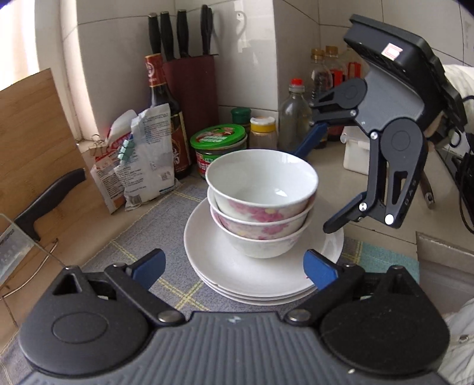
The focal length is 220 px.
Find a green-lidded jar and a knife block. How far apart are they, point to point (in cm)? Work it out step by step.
Green-lidded jar: at (214, 142), depth: about 36.4 cm
Knife block: at (190, 76), depth: about 36.9 cm
Gap in the image plane: about 14.6 cm
Depth gap = 36.9 - 36.4 = 0.5 cm
Total distance = sqrt(gap in the image plane^2 + depth gap^2) = sqrt(14.6^2 + 0.5^2) = 14.6 cm
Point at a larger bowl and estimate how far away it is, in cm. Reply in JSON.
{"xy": [254, 185], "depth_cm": 24.7}
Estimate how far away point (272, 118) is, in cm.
39.8
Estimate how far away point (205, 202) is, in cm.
28.6
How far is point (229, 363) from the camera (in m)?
0.04
